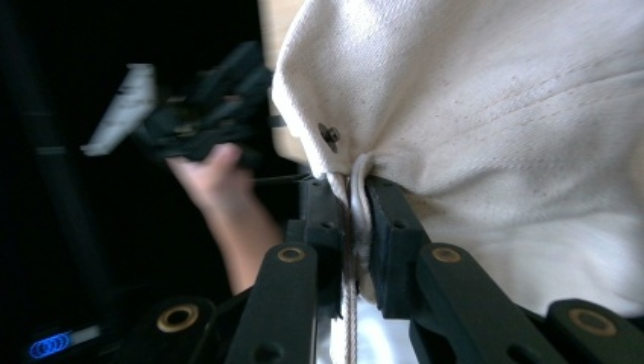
Query: In this picture, how far from the camera is the spot at 138,208? Measure in centimetres.
Result: roughly 115.1 centimetres
Query: In this picture, how far from the camera is the spot at 44,134? Measure in centimetres.
Result: roughly 94.9 centimetres
Query: In this picture, how far from the camera is the spot at 78,149? Measure in centimetres.
Result: roughly 100.6 centimetres
Query: In this picture, how far from the camera is the spot at 116,294? Measure in centimetres.
Result: roughly 116.3 centimetres
